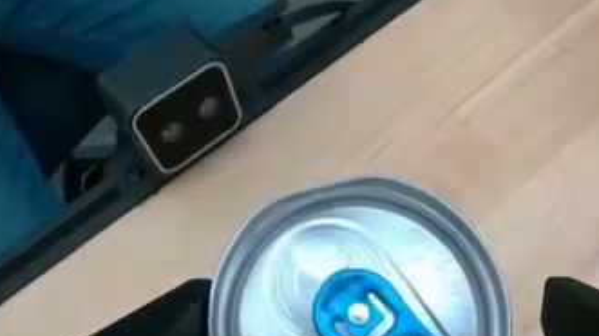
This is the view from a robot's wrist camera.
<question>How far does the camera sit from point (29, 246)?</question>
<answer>roughly 254 millimeters</answer>
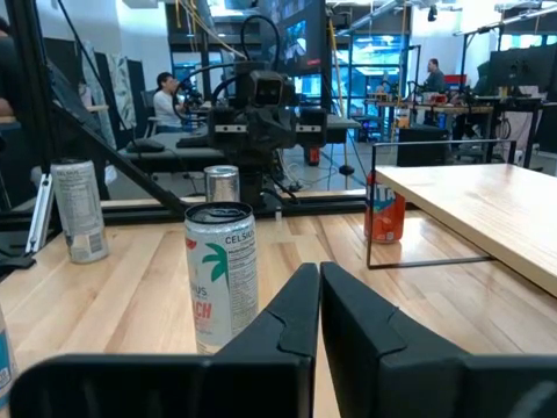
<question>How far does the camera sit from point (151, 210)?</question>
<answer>roughly 783 millimeters</answer>
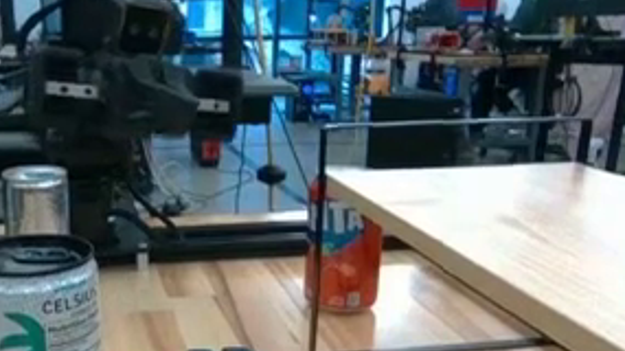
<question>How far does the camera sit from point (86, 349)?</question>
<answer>roughly 283 millimeters</answer>
